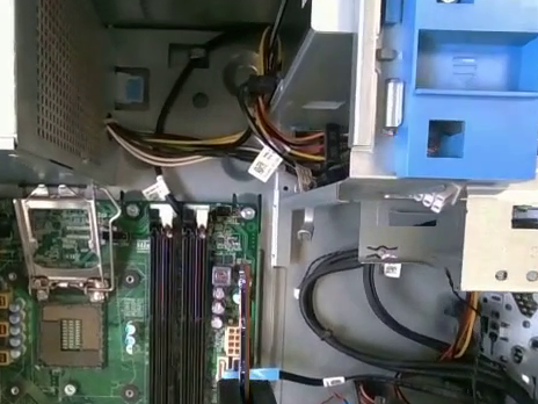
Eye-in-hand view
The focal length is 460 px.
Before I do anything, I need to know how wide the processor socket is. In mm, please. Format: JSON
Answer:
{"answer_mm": 39}
